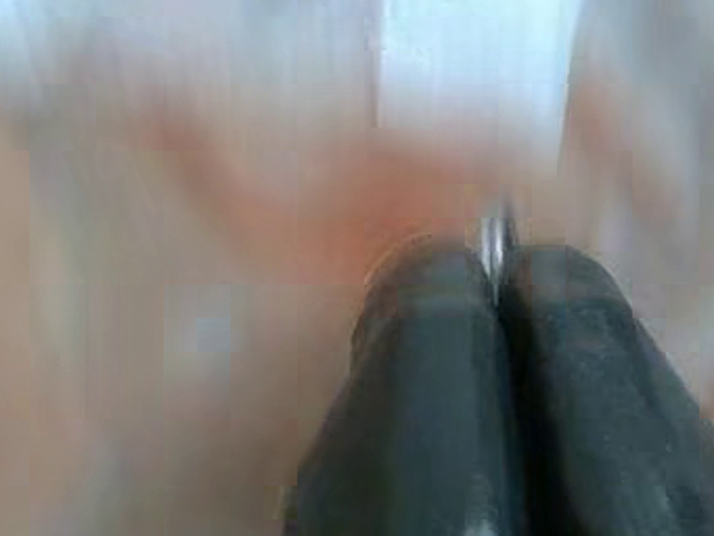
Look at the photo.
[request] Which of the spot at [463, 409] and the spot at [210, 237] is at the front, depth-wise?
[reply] The spot at [463, 409]
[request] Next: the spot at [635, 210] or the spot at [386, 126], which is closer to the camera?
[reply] The spot at [386, 126]
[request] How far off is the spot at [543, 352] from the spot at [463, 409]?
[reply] 0.4 inches
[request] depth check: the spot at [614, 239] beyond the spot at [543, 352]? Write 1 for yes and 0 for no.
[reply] 1
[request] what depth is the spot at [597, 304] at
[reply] 2.8 inches
